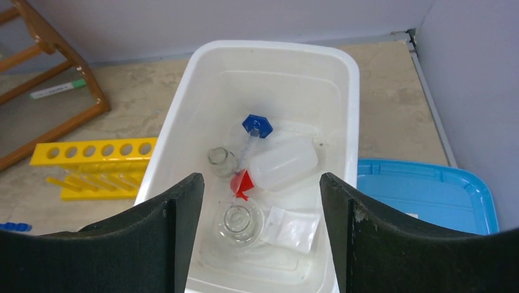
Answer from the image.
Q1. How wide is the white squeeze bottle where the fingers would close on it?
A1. The real width of the white squeeze bottle is roughly 66 millimetres.

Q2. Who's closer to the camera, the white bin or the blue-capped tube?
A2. Of the white bin and the blue-capped tube, the camera is closer to the white bin.

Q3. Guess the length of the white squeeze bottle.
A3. Taking its longest dimension, the white squeeze bottle measures about 113 millimetres.

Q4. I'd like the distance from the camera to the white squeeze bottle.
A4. The white squeeze bottle appears at a camera distance of 430 millimetres.

